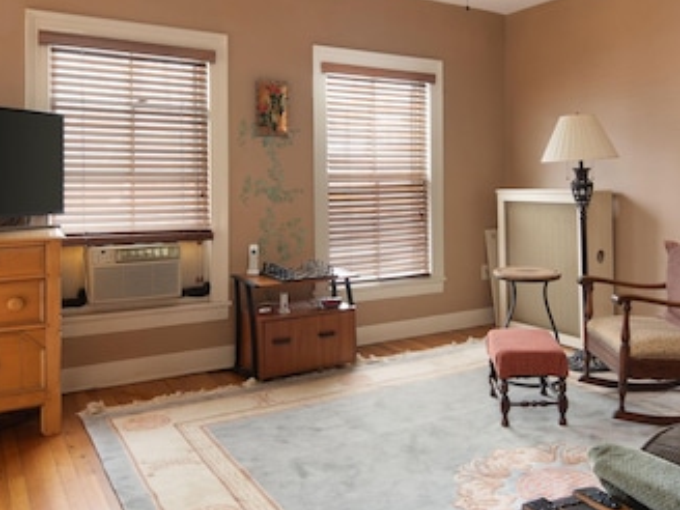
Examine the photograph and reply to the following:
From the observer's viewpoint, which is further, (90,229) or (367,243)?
(367,243)

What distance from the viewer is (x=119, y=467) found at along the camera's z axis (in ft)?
9.54

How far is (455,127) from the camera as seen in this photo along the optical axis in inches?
202

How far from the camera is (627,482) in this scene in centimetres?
127

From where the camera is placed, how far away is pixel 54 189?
11.9 ft

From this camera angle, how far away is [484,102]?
17.2 ft

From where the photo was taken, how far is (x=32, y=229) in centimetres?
348

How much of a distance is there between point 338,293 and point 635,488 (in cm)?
360

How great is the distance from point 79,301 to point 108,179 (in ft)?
2.44

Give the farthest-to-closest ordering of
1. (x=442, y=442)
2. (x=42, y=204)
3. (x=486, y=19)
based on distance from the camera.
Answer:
(x=486, y=19) > (x=42, y=204) > (x=442, y=442)

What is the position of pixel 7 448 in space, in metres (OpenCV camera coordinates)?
(-1.52, 0.89, 3.21)

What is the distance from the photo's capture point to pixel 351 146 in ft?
15.6

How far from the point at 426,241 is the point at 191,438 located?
2.59 meters

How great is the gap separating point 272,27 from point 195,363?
2303 mm

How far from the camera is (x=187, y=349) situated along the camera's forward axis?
4285mm

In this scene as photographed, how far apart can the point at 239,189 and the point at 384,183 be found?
1186mm

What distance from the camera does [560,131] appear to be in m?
3.77

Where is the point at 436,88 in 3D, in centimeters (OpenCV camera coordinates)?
(79, -135, 500)

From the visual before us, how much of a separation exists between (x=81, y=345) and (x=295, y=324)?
1244 millimetres

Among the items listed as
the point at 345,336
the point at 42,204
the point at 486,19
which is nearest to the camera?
the point at 42,204

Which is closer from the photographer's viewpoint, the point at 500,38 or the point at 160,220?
the point at 160,220

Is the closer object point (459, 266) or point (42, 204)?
point (42, 204)

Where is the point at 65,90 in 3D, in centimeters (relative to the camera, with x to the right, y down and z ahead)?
(-158, -97, 388)
